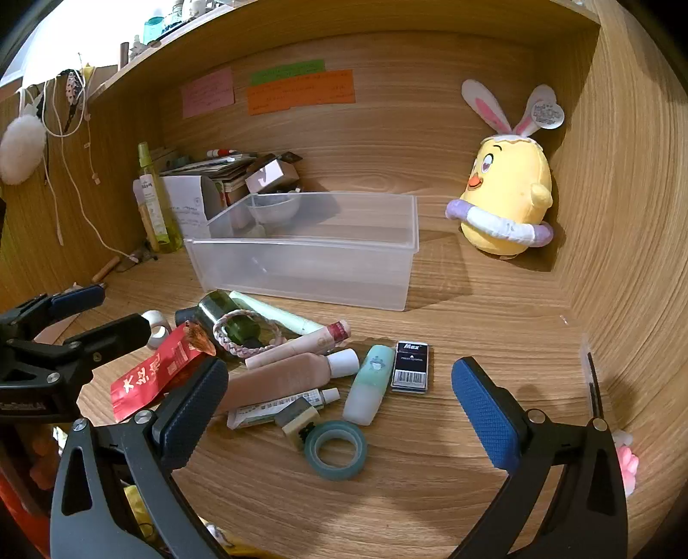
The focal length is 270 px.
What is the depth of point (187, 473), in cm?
13.5
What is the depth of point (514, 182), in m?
0.256
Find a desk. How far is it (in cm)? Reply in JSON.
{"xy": [452, 495], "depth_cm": 11.9}
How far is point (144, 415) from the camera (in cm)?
6.1
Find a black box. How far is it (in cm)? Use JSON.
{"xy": [411, 367], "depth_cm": 20.4}
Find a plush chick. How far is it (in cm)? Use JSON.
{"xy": [508, 194], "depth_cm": 26.4}
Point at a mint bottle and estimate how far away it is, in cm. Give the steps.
Pixel: (370, 389)
Edges: (354, 378), (386, 391)
Size in the image = √((386 - 354)² + (391 - 378)²) = 35 px
Physical size ≈ 2.6 cm
Distance = focal length × physical size / size in the image = 270 × 2.6 / 35 = 20.1 cm
